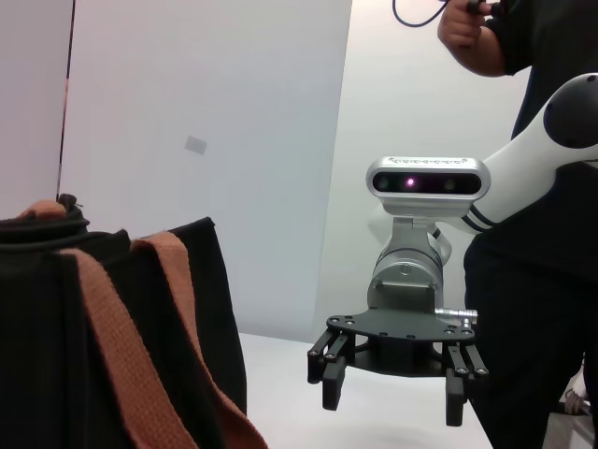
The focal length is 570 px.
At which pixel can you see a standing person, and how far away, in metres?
(523,281), 0.895 metres

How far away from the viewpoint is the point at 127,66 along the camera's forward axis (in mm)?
846

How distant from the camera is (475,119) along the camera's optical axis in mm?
1866

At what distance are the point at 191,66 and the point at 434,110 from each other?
3.968 ft

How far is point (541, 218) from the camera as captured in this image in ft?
2.819

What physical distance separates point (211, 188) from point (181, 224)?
0.070 meters

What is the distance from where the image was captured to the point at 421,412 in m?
0.596

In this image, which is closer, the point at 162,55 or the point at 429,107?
the point at 162,55

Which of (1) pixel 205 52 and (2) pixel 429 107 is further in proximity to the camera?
(2) pixel 429 107

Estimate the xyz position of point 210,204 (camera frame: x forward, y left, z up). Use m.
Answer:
(0.845, 0.122, 0.034)

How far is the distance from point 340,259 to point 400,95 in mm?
576

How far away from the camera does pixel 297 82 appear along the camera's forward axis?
827mm

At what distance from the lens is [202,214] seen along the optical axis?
2.775 feet

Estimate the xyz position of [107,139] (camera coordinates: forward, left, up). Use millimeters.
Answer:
(854, 276, 130)

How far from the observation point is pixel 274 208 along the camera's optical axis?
839 mm

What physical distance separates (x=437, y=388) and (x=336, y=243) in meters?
1.262

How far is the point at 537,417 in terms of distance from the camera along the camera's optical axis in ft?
3.006
